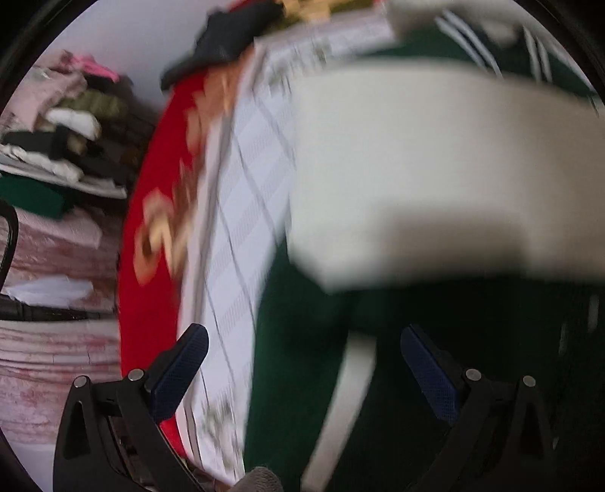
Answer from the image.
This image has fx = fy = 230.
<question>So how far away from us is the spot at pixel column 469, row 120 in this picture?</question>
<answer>0.143 m</answer>
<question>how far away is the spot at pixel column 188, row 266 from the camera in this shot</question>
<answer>0.272 m</answer>
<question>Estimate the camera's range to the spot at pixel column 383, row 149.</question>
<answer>0.171 m</answer>
